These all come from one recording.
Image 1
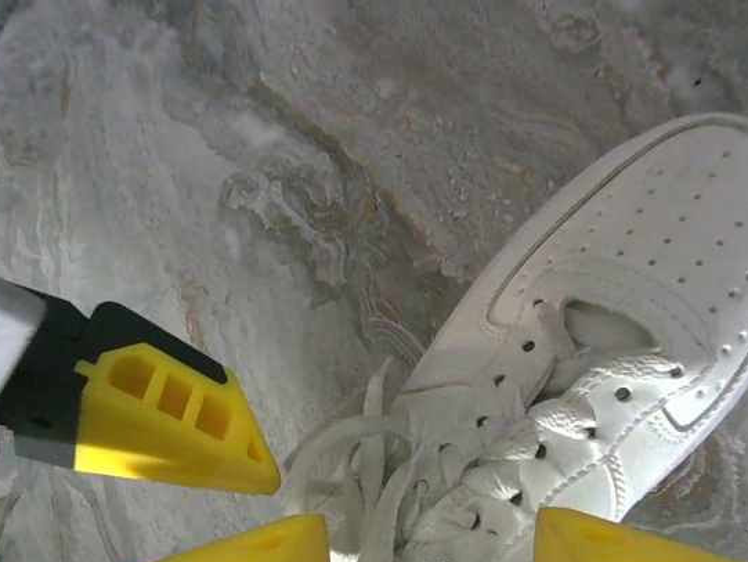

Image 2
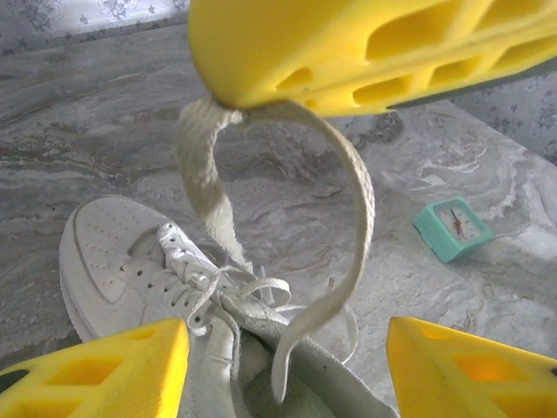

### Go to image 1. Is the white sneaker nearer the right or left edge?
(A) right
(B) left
(A)

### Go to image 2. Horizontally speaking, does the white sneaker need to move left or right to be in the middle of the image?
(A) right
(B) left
(A)

